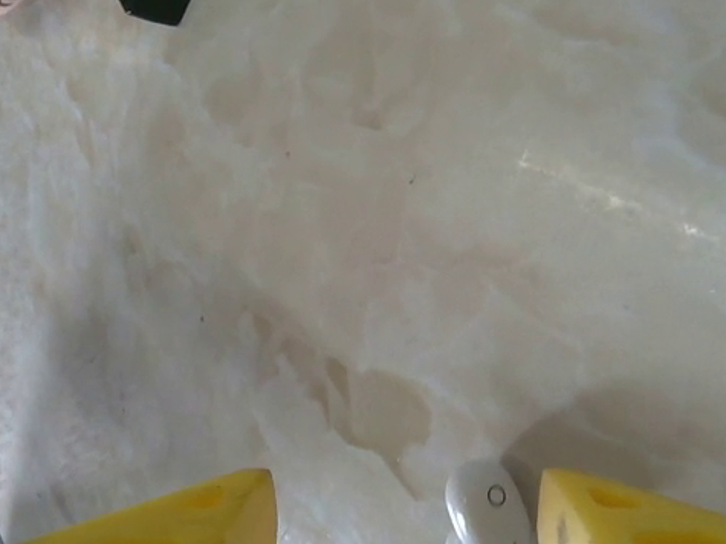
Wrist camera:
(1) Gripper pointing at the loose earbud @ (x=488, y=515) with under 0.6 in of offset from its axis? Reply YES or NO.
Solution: NO.
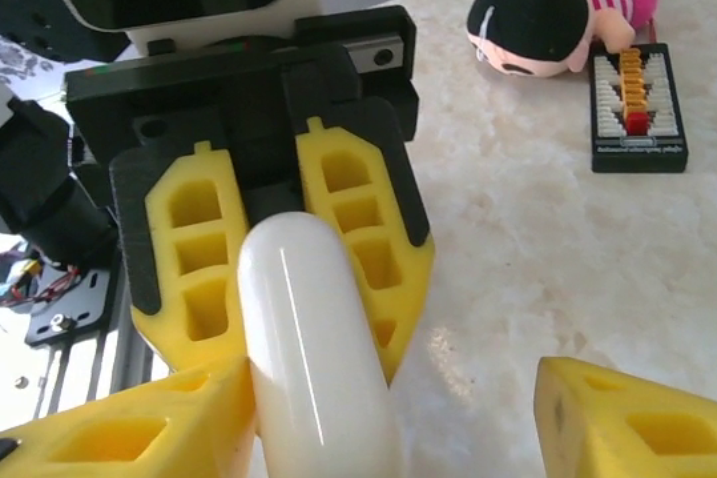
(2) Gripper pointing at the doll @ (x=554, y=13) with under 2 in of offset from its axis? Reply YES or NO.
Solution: NO.
